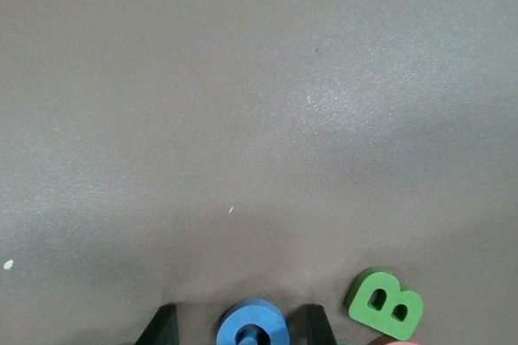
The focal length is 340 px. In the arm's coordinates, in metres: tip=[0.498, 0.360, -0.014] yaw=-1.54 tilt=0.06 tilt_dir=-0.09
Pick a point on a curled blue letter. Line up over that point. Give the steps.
Curled blue letter: at (255, 336)
Going straight down, the gripper lands at: (242, 319)
Error right in the image ~ 0.007 m
Error up in the image ~ -0.003 m
Image right, in the arm's axes = (cos(yaw), sin(yaw)) = (cos(-1.54), sin(-1.54)) = (0.031, -1.000)
Image up, in the arm's axes = (-sin(yaw), cos(yaw)) = (1.000, 0.031)
Move = error right * image right + error up * image up = 0.007 * (0.031, -1.000) + (-0.003) * (1.000, 0.031) = (-0.003, -0.007) m
New position = tip + move = (0.498, 0.360) + (-0.003, -0.007) = (0.495, 0.353) m
Distance to move = sqrt((-0.003)**2 + (-0.007)**2) = 0.008 m
Already lined up (within 0.02 m)? 0.008 < 0.02, so yes
